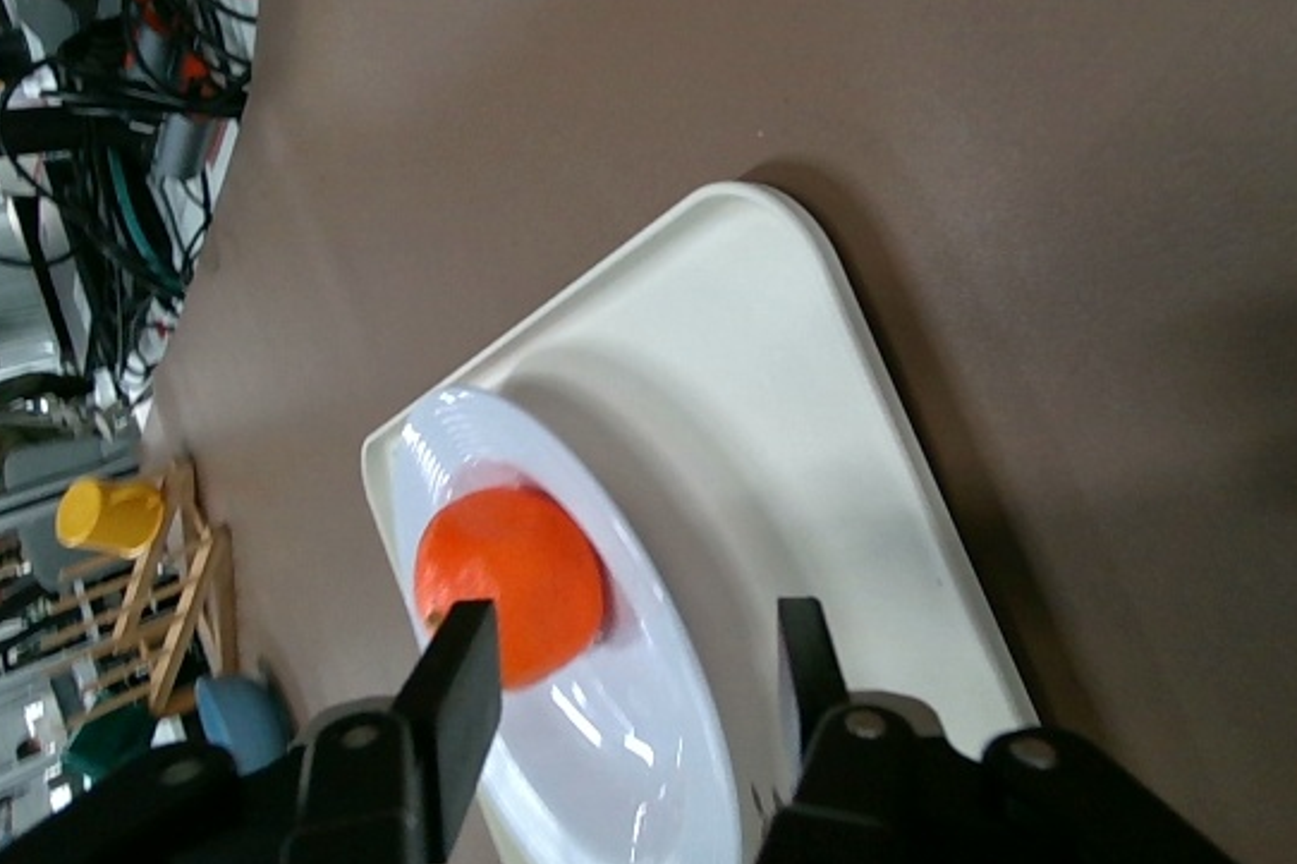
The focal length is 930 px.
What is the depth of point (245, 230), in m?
0.623
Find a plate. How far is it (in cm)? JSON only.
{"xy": [609, 776], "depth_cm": 39.7}
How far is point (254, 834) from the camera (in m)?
0.103
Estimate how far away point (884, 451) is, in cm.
23.4
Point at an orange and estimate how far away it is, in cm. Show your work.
Pixel: (503, 544)
Edge pixels: (439, 510), (581, 653)
Size in pixels = sqrt((581 - 439)^2 + (653 - 510)^2) = 202 px
Real size ≈ 7.7 cm
Depth = focal length * real size / size in pixels = 930 * 7.7 / 202 = 35.5 cm
